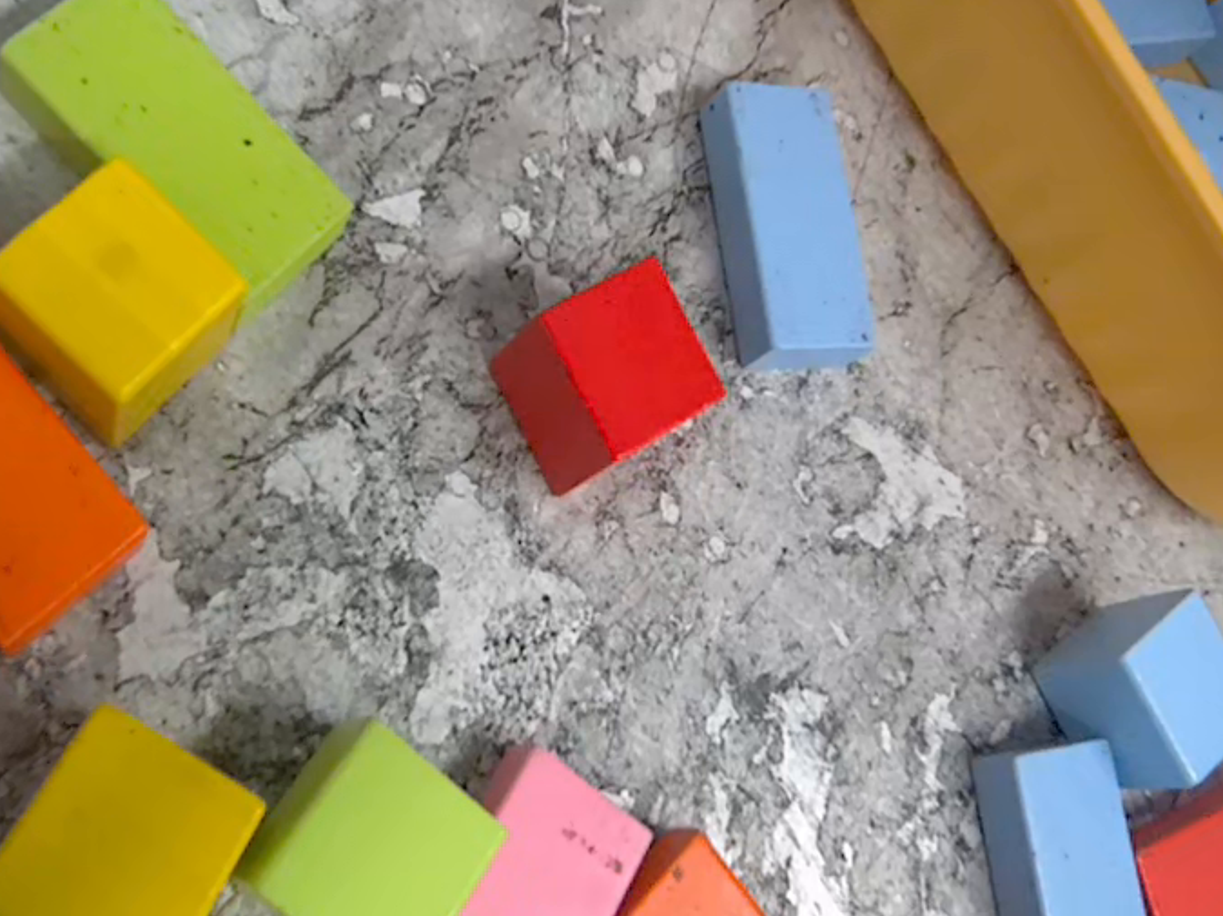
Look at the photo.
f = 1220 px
estimated width of the red cube at x=606, y=370 ... 37 millimeters
camera-to-red cube at x=606, y=370 distance ... 222 millimeters
the blue cube at x=1151, y=688 distance from viewpoint ... 255 millimeters
3D distance between the red cube at x=606, y=370 and the blue cube at x=1151, y=688 ... 133 millimeters
